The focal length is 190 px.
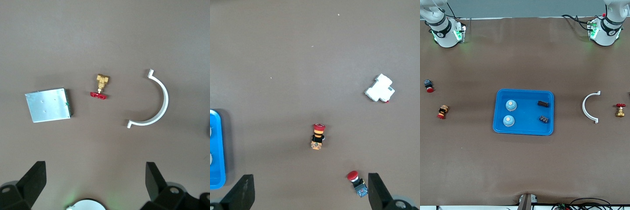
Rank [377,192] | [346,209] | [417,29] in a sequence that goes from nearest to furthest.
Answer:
[377,192] < [417,29] < [346,209]

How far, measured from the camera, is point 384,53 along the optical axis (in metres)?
0.60

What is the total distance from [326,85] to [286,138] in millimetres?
218

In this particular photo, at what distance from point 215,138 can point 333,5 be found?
57.7 centimetres

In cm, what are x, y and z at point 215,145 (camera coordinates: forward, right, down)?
(66.4, -33.4, 13.7)

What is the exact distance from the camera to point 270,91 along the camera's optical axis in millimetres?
638

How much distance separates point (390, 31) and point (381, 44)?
0.05 metres

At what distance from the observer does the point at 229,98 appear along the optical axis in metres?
0.65

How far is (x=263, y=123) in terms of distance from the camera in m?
0.65

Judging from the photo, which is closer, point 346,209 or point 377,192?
point 377,192

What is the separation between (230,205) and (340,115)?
52.5cm

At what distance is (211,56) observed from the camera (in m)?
0.65

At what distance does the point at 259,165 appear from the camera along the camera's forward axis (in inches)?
25.85

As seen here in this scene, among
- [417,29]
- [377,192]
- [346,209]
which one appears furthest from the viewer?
[346,209]

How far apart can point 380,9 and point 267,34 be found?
364 millimetres

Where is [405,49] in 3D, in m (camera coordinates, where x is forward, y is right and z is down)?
(0.593, 0.284, -0.173)

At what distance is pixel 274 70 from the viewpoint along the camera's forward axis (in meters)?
0.63

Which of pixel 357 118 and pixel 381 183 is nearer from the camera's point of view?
pixel 381 183

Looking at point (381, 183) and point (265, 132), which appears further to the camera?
point (265, 132)

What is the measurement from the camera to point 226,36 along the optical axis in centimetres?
63.9

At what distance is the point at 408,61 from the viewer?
23.39 inches

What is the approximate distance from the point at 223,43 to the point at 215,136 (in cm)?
31.2

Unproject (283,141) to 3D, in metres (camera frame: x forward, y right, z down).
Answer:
(0.645, -0.104, 0.119)
